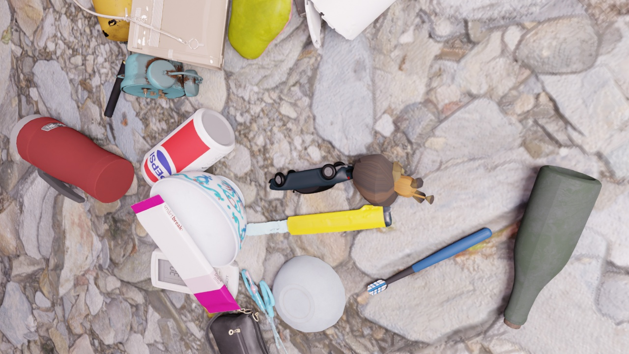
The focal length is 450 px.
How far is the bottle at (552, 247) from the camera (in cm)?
45.9
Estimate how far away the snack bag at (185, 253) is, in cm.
62.3
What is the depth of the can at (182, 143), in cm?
63.4
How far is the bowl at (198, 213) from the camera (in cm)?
61.7
